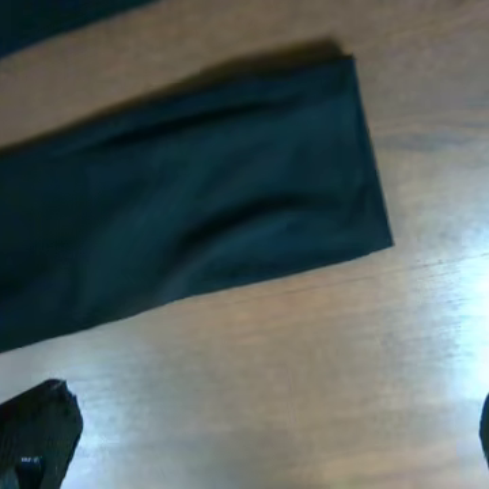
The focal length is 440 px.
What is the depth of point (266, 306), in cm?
30.9
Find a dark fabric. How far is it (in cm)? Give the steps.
Location: (203, 194)
Edge pixels: (74, 128), (125, 316)
Span in pixels = √((125 - 74)² + (316 - 128)²) = 195 px
Real span ≈ 13.0 cm
Distance = focal length · real span / span in pixels = 440 · 13.0 / 195 = 29.3 cm
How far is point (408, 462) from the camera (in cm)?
34.6
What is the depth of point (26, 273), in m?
0.309
